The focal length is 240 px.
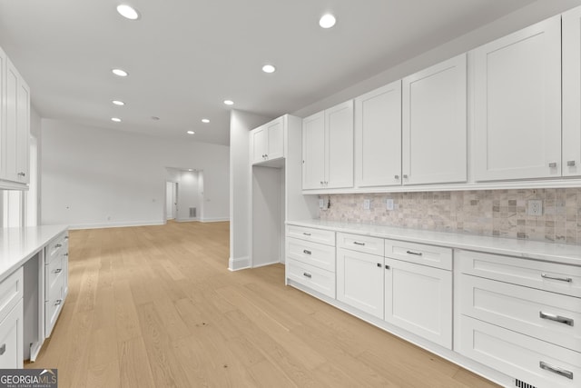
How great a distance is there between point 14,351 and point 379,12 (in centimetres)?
328

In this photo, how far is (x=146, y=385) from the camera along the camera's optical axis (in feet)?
4.95

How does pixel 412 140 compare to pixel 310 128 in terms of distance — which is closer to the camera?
pixel 412 140

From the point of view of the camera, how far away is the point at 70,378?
155cm

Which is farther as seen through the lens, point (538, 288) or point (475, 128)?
point (475, 128)

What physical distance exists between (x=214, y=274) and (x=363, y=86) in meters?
3.46

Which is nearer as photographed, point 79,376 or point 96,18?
point 79,376

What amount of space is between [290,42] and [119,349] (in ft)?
10.1

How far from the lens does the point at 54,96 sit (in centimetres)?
388

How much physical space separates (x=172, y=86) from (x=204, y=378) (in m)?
3.50

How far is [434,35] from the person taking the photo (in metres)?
2.20

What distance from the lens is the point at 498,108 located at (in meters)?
1.70

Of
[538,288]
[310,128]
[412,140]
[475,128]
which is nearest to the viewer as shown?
[538,288]

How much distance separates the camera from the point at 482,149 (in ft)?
5.81

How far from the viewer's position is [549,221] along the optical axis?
1700 mm

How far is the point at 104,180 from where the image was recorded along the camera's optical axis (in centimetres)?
815

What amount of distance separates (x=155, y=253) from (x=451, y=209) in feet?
16.9

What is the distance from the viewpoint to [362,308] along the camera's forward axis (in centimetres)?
229

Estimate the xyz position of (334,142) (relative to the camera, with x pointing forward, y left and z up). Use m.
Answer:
(2.94, -0.55, 0.65)

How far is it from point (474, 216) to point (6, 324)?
318cm

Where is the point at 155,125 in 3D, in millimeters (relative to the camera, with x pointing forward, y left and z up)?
(5719, 3280, 1657)

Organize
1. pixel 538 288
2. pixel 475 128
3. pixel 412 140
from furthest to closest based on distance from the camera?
1. pixel 412 140
2. pixel 475 128
3. pixel 538 288

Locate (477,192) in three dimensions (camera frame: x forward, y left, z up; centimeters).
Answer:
(205, -164, 2)
